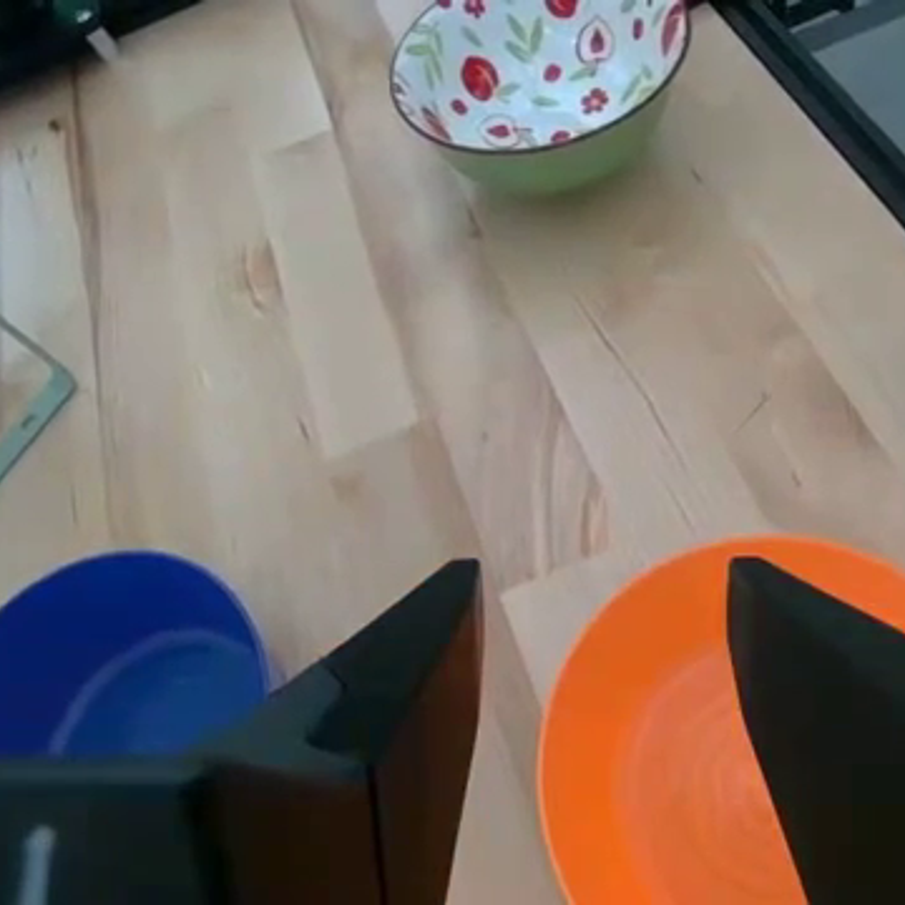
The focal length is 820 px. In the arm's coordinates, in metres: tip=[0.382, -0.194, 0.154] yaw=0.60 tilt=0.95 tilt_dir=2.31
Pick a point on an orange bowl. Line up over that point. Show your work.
Orange bowl: at (662, 828)
Where the gripper would land: (677, 806)
Offset right in the image: about -0.005 m
Offset up in the image: about -0.005 m
Image right, in the arm's axes = (cos(yaw), sin(yaw)) = (cos(0.60), sin(0.60)) = (0.825, 0.565)
Image up, in the arm's axes = (-sin(yaw), cos(yaw)) = (-0.565, 0.825)
Move = offset right * image right + offset up * image up = -0.005 * (0.825, 0.565) + (-0.005) * (-0.565, 0.825) = (-0.001, -0.007) m
Goal = tip + move = (0.382, -0.194) + (-0.001, -0.007) = (0.381, -0.201) m
Length of the move = sqrt((-0.001)^2 + (-0.007)^2) = 0.007 m
Lined up before moving (within 0.02 m)? 0.007 < 0.02, so yes
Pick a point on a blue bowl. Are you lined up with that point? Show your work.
Blue bowl: at (114, 664)
Where the gripper would land: (677, 806)
Offset right in the image: about -0.191 m
Offset up in the image: about 0.053 m
Image right, in the arm's axes = (cos(yaw), sin(yaw)) = (cos(0.60), sin(0.60)) = (0.825, 0.565)
Image up, in the arm's axes = (-sin(yaw), cos(yaw)) = (-0.565, 0.825)
Move = offset right * image right + offset up * image up = -0.191 * (0.825, 0.565) + 0.053 * (-0.565, 0.825) = (-0.188, -0.064) m
Goal = tip + move = (0.382, -0.194) + (-0.188, -0.064) = (0.194, -0.258) m
Length of the move = sqrt((-0.188)^2 + (-0.064)^2) = 0.199 m
Lined up (within 0.02 m)? 0.199 >= 0.02, so no
